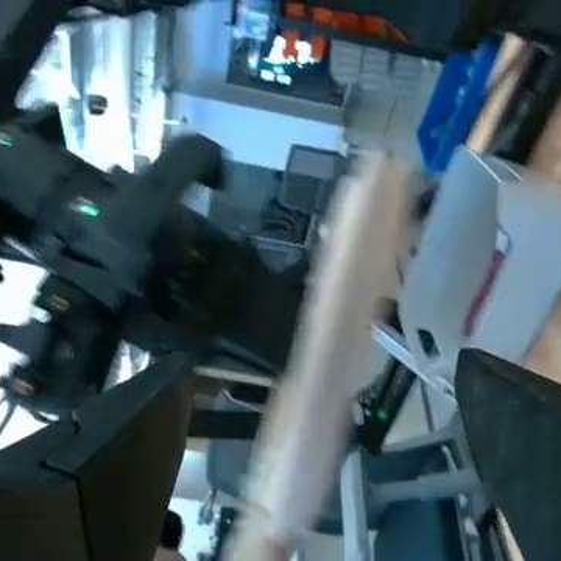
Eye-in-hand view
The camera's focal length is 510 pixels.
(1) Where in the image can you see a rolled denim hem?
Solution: There isn't a rolled denim hem in this view.
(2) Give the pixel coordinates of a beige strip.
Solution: (x=328, y=359)
